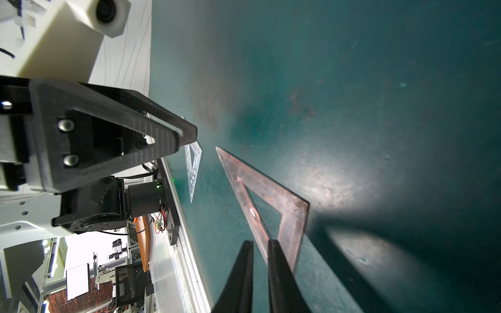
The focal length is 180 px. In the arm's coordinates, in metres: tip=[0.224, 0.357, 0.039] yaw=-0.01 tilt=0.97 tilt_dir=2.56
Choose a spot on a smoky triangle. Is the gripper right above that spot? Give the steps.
Smoky triangle: pixel (293, 211)
Where the gripper would land: (292, 236)
Error right in the image ≈ 0.001 m
Error up in the image ≈ 0.015 m
Image right, in the arm's axes = (cos(yaw), sin(yaw)) = (cos(-0.01), sin(-0.01)) = (1.000, -0.010)
Image up, in the arm's axes = (-sin(yaw), cos(yaw)) = (0.010, 1.000)
Move = error right × image right + error up × image up = 0.001 × (1.000, -0.010) + 0.015 × (0.010, 1.000) = (0.001, 0.015) m
Goal = tip + move = (0.224, 0.357) + (0.001, 0.015) = (0.225, 0.372) m
Distance to move = √(0.001² + 0.015²) = 0.015 m
Lined up (within 0.02 m)? 0.015 < 0.02, so yes
